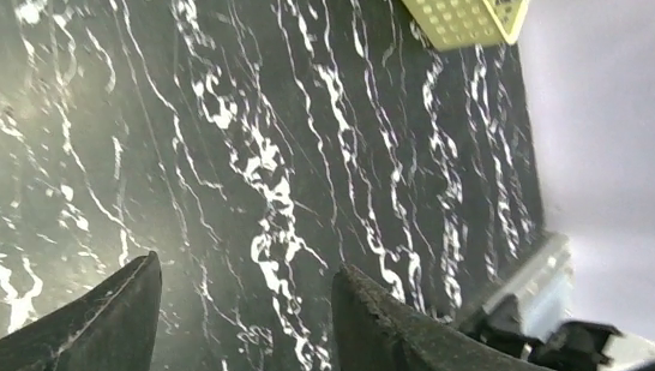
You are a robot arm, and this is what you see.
the surface at (176,97) observed depth = 363mm
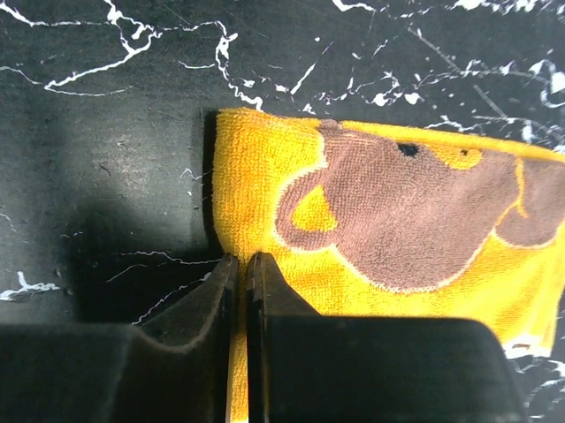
the surface at (525,305) observed depth = 235mm
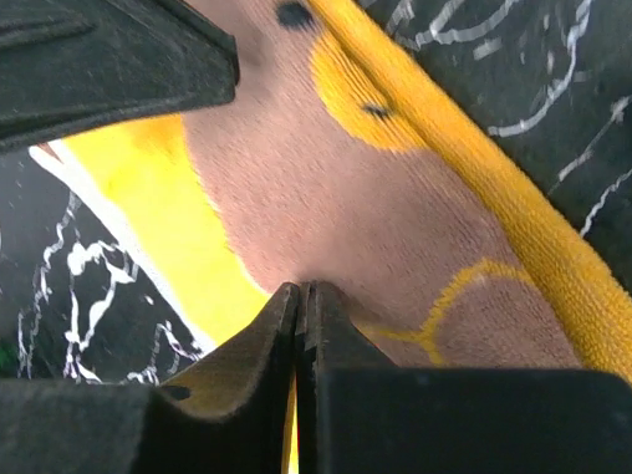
the surface at (235,130) observed depth = 168mm
